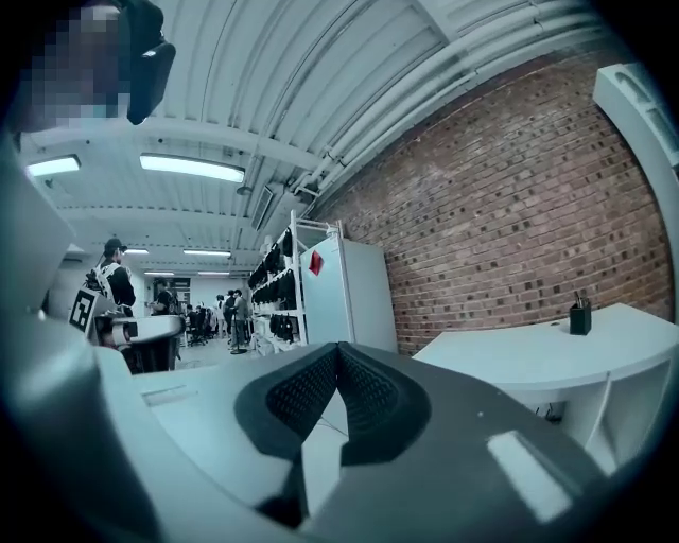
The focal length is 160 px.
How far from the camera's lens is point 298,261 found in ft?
4.760

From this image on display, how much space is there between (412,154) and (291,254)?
147.3cm

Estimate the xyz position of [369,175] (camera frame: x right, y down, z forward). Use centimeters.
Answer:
(34.5, -101.5, 163.4)

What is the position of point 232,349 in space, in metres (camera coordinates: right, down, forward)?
(-2.714, 2.132, 3.412)

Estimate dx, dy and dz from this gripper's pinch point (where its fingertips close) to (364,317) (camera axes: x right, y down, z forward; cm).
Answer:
(17.9, 29.2, 93.6)

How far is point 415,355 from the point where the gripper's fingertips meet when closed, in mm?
868

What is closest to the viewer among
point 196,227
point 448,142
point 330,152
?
point 448,142

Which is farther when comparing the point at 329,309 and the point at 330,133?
the point at 330,133

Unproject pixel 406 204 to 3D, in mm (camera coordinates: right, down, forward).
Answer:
(593, -544, 1288)

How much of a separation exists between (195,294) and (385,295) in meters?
5.506

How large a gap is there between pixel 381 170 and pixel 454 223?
95.2cm

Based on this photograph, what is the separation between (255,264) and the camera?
4.716m

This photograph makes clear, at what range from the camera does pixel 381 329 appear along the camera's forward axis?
3.742ft

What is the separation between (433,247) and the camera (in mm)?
1112

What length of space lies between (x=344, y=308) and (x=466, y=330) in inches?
33.85

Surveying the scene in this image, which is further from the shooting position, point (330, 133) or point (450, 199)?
point (330, 133)

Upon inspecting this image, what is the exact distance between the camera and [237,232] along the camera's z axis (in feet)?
11.119

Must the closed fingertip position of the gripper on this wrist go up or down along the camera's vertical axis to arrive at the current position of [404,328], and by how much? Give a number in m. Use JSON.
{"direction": "down", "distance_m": 0.478}

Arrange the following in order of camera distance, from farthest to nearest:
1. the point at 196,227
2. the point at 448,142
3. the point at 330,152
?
the point at 196,227, the point at 330,152, the point at 448,142

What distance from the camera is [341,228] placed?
1.874 m

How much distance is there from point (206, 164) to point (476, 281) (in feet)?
8.337

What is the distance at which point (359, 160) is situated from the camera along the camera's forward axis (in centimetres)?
167.1

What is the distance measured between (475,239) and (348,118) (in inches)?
68.00

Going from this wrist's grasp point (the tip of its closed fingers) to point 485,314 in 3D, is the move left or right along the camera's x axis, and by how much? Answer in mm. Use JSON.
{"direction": "right", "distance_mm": 951}

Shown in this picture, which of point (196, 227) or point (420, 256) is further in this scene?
point (196, 227)

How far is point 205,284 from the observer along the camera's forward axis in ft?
13.750

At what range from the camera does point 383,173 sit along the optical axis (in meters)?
1.485
